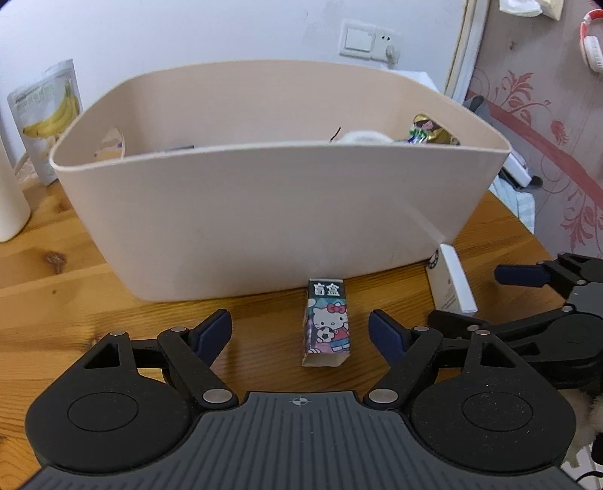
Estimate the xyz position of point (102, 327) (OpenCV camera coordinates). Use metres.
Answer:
(-0.139, 0.057, 0.156)

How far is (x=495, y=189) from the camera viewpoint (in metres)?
0.402

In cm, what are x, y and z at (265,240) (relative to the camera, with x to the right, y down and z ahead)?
(-1.7, -0.3, 13.7)

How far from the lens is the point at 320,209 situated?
128 mm

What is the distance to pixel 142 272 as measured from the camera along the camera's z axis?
138mm

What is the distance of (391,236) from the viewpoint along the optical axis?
0.543 feet

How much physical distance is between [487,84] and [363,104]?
608 millimetres

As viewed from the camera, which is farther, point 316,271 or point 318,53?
point 318,53

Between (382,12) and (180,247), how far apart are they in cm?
68.8

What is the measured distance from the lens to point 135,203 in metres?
0.100

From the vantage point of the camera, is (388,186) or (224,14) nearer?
(388,186)

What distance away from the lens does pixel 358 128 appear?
1.005ft

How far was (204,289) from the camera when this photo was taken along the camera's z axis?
16.3 centimetres

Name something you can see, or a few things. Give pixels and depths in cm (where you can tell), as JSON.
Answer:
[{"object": "varnished wooden table", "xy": [57, 302]}, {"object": "printed cardboard box", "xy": [326, 324], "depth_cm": 15.4}]

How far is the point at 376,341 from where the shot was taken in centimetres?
12.7

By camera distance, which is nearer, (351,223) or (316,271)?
(351,223)

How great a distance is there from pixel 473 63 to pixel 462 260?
725 millimetres

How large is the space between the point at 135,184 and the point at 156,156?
0.052 ft
